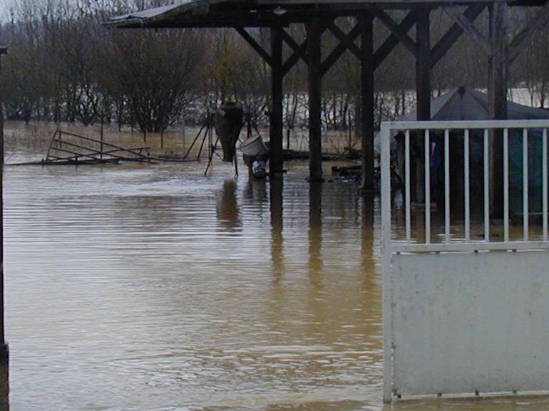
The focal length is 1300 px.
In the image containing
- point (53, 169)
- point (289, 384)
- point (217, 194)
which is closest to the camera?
point (289, 384)

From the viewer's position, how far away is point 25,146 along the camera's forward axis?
48151mm

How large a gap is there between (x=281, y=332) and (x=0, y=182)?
364 centimetres

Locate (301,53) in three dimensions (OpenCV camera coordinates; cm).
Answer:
(54, -310, 2664)

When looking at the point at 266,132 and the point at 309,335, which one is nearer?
the point at 309,335

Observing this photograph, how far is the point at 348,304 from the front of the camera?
1187 centimetres

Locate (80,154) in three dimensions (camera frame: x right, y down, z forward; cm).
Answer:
(-621, -163, 4149)

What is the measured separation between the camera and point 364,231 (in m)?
17.9

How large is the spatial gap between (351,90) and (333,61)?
15.0 meters

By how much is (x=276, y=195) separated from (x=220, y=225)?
5.64 meters

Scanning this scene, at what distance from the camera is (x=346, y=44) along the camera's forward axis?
81.9 ft

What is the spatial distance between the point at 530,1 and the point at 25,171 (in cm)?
1801

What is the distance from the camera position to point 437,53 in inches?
855

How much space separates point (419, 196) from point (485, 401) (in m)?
13.6

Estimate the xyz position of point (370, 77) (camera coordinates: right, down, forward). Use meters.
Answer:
(1.82, -2.44, 24.91)

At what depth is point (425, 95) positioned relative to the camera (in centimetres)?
2210

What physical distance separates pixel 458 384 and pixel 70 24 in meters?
54.7

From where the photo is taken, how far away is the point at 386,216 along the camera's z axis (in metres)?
7.90

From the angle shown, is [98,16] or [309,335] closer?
[309,335]

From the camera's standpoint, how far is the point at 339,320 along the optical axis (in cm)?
1110

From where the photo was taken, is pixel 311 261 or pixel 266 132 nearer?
pixel 311 261

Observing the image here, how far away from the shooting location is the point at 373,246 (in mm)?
16204

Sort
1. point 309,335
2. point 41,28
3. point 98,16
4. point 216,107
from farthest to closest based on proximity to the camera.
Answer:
point 41,28 > point 98,16 > point 216,107 > point 309,335
